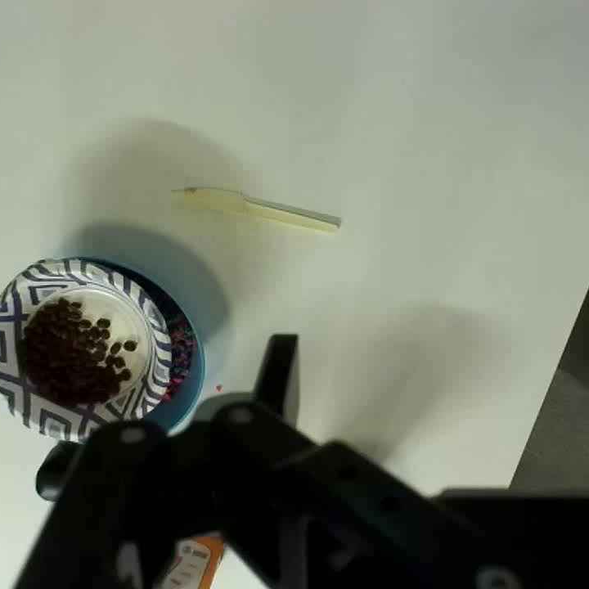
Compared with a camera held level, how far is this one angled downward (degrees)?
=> 71
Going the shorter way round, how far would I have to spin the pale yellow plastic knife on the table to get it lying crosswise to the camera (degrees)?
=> 8
